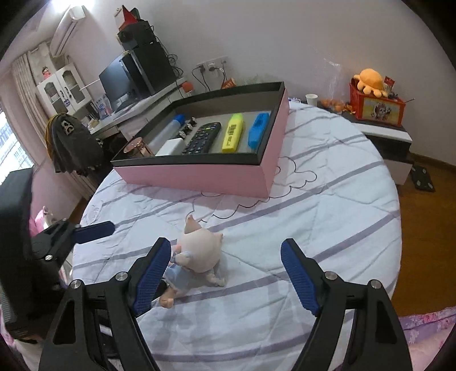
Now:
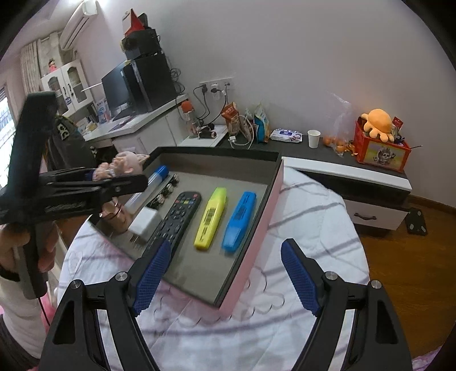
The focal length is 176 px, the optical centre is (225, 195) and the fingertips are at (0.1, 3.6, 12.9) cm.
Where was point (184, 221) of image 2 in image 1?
[209, 138]
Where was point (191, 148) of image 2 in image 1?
[203, 94]
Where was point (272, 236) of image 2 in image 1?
[290, 137]
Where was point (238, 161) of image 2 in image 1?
[247, 96]
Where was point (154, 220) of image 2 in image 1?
[180, 144]
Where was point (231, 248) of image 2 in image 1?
[256, 141]
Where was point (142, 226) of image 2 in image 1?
[168, 150]
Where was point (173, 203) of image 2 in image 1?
[196, 132]
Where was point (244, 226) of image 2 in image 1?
[264, 127]
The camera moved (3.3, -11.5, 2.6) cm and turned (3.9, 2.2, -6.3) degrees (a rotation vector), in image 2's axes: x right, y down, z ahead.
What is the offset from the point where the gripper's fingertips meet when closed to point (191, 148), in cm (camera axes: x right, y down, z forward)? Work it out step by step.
Match in image 1: (203, 94)
Lens distortion: too large to triangulate
Depth by eye ~ 33.8 cm
Right of the camera ~ -6.7 cm
Down from the camera ~ -9.4 cm
From the fingertips = (right, down, depth) - fingertips = (-6.7, -9.4, 33.8) - (0.1, 3.6, 12.9) = (-6.8, -13.0, 20.9) cm
Between the fingers? no
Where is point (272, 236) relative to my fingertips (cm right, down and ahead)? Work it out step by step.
Match in image 1: (290, 137)
Lens distortion: too large to triangulate
Depth by eye ~ 22.5 cm
Right of the camera ~ 6.4 cm
Down from the camera ~ 5.4 cm
From the fingertips = (right, down, depth) - fingertips = (6.4, 5.4, 22.5) - (0.1, 3.6, 12.9) = (6.3, 1.8, 9.6) cm
Between the fingers? no
